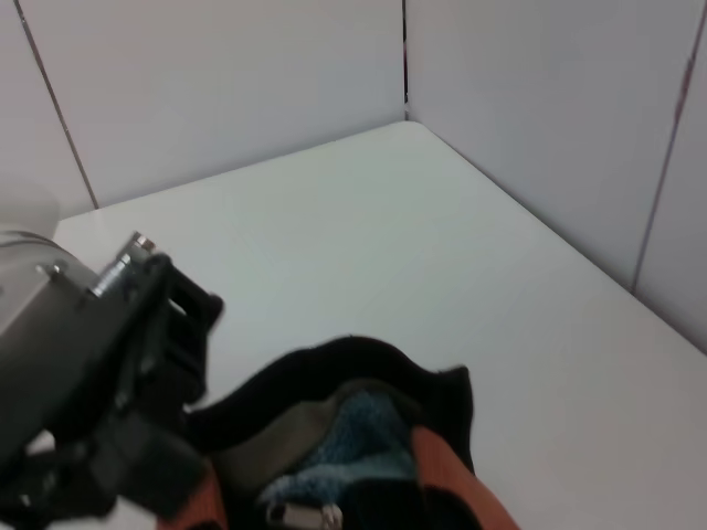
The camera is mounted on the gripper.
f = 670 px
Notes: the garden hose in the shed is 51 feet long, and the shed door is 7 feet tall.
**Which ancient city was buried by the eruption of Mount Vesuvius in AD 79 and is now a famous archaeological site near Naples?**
Pompeii

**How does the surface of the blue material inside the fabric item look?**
It looks soft and fuzzy, like fleece or towelling.

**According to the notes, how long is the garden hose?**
51 feet

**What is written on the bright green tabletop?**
The tabletop is white, not bright green, and no writing can be seen on it.

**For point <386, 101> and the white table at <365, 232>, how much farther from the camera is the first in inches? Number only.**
6.5

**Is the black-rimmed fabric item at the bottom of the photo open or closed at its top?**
Open

